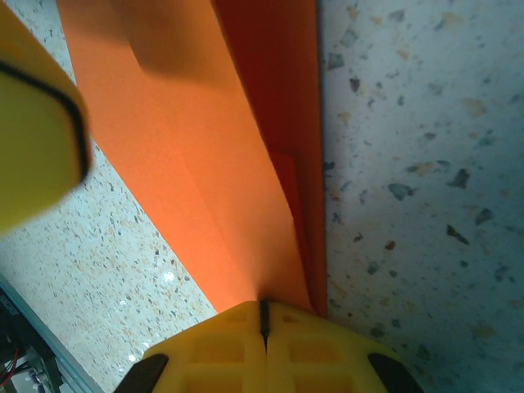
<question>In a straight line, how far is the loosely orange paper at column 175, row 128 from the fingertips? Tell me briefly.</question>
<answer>2.4 inches, roughly.</answer>
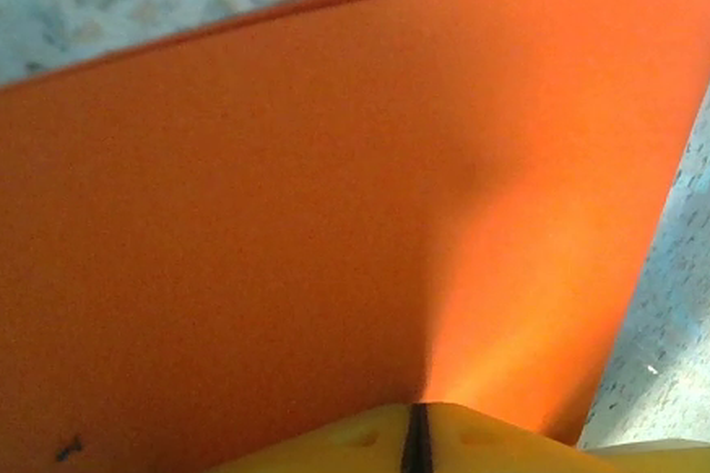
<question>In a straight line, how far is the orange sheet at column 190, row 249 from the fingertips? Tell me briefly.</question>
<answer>2.1 inches, roughly.</answer>
